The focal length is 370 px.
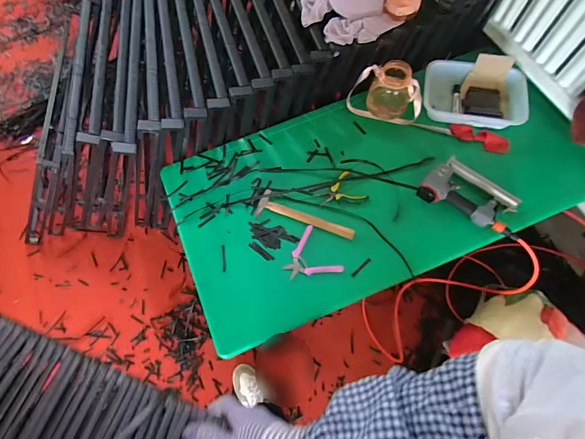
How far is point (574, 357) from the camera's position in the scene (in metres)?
0.282

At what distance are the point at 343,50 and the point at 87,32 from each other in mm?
855

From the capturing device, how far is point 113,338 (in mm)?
1328

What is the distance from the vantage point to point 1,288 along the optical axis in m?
1.388

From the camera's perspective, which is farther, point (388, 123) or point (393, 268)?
point (388, 123)

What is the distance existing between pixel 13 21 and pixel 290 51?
6.081 ft

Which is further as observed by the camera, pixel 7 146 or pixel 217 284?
pixel 7 146

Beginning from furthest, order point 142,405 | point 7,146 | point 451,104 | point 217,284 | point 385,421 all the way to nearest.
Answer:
point 7,146
point 451,104
point 217,284
point 142,405
point 385,421

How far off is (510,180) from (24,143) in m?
1.961

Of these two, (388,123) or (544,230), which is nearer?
(388,123)

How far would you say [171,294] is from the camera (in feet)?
4.587

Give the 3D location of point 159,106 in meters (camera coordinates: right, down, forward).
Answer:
(-0.373, -0.317, 1.002)

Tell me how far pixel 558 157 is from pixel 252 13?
0.952 m

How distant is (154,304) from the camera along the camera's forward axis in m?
1.386

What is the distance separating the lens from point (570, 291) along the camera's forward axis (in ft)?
4.278

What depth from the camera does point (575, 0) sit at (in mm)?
924

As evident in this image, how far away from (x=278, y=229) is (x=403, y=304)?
633 mm

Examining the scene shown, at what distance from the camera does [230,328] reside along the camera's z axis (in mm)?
923

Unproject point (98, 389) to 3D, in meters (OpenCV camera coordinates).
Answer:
(-0.215, 0.188, 0.403)

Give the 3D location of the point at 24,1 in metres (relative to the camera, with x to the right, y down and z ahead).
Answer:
(-1.504, -1.223, 1.954)

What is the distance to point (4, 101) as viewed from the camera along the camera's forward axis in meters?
1.702

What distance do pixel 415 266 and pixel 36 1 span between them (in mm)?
2413

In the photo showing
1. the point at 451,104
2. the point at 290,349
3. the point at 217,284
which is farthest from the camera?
the point at 290,349
